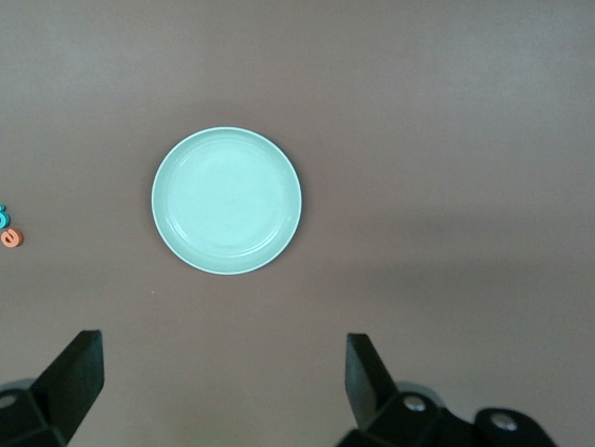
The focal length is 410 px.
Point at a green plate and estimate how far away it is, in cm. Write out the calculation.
Pixel: (225, 196)
Opposite edges: (152, 201), (300, 201)
Span in the image = 300 - 152 = 148 px
True span ≈ 19.8 cm
Distance from the camera = focal length · true span / span in the image = 410 · 19.8 / 148 = 54.9 cm
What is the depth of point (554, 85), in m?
0.54
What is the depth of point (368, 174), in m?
0.56
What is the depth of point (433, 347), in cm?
60.3
